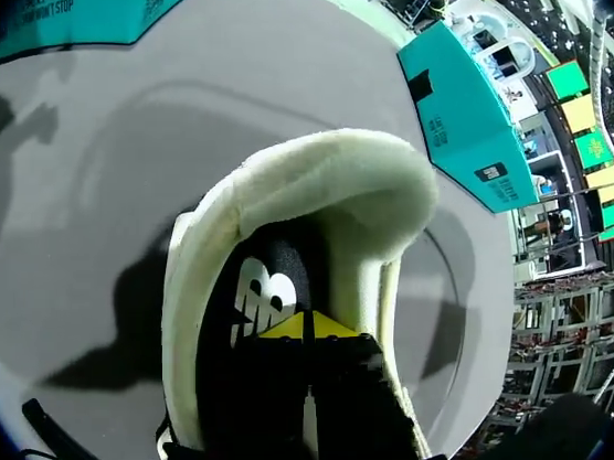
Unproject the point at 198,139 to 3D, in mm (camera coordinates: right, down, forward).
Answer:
(-77, -64, 145)

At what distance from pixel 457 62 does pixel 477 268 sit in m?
0.36

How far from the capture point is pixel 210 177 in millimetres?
145

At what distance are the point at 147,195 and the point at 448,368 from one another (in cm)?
39.9

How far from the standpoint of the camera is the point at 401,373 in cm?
19.8

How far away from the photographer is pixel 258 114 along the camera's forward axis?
0.570 feet

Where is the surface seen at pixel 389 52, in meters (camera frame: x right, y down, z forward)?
(0.166, -0.360, 0.352)

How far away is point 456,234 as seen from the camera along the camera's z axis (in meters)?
0.31

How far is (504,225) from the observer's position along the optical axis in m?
0.53

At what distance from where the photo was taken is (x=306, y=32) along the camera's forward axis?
236mm

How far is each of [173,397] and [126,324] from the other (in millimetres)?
77

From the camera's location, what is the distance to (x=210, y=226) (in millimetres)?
63

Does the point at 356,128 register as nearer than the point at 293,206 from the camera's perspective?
No

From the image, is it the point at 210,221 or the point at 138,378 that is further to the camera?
the point at 138,378

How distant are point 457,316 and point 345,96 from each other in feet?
1.09

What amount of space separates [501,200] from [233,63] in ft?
1.81

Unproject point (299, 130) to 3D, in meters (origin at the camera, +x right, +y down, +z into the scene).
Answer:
(-0.006, -0.086, 0.191)

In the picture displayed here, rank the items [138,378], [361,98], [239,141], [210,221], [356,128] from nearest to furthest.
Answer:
[210,221]
[138,378]
[239,141]
[356,128]
[361,98]

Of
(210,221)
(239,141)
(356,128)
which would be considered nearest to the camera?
(210,221)

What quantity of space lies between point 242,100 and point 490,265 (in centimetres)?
53.8

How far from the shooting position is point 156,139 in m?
0.13

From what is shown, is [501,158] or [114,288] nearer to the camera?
[114,288]

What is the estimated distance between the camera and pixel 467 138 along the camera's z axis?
0.25 m
